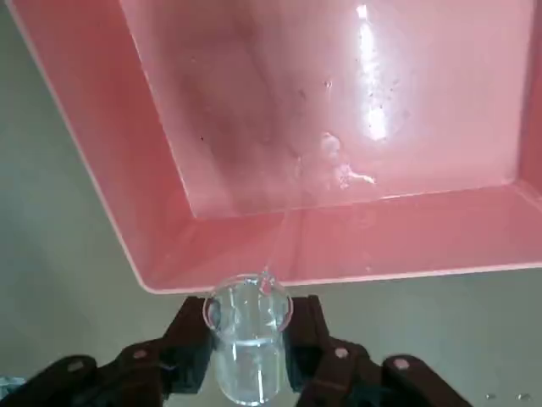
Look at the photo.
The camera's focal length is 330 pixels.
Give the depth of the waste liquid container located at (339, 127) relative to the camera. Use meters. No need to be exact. 0.28 m
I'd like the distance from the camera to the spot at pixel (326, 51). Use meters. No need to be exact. 0.25 m
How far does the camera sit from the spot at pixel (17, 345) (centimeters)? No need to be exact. 49 cm
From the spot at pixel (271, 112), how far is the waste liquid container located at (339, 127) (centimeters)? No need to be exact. 6 cm
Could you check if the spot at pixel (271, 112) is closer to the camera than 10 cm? no
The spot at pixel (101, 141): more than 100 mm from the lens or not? yes
